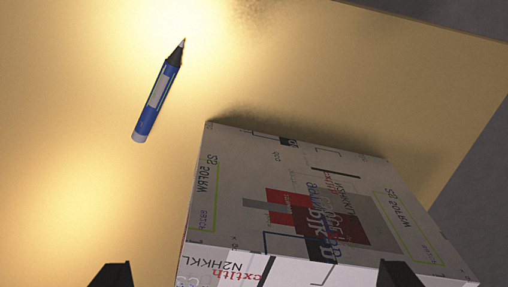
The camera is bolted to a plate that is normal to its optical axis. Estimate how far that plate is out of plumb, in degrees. 59
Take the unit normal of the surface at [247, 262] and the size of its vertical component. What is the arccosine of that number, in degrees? 0
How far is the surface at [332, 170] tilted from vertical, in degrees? 0
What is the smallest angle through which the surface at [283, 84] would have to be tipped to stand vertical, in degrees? 90
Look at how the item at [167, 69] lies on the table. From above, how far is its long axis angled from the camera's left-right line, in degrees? 60
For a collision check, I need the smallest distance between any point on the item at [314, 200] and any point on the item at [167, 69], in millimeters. 48
